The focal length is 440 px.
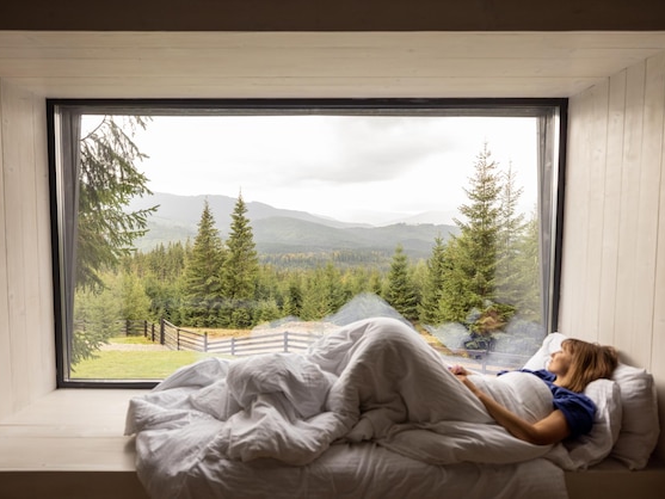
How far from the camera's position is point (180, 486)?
55.3 inches

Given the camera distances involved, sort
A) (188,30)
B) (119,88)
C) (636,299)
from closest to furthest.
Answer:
(188,30)
(636,299)
(119,88)

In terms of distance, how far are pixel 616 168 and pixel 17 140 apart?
273 cm

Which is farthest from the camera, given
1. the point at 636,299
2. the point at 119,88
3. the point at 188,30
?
the point at 119,88

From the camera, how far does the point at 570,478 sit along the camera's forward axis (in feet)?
5.22

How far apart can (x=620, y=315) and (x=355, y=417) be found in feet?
3.94

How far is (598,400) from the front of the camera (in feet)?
5.43

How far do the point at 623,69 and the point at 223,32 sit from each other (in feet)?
5.41

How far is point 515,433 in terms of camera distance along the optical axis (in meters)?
1.54

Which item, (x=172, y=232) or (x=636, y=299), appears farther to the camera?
(x=172, y=232)

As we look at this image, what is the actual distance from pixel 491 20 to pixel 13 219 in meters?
2.19

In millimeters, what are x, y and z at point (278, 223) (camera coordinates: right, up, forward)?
(-297, 141, 2436)

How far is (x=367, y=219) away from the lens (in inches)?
97.1

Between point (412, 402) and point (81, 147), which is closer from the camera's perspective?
point (412, 402)

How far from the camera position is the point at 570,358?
1844 millimetres

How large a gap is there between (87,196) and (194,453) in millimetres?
1564

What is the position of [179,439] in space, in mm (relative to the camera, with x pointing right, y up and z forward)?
(-540, -672, 1556)

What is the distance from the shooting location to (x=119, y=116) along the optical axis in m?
2.35

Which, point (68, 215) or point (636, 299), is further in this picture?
point (68, 215)

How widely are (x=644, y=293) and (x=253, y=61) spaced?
178 cm

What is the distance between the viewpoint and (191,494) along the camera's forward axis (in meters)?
1.40

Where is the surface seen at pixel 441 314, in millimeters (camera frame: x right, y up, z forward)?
(595, -357, 2445)

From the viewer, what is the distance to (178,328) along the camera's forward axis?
96.2 inches
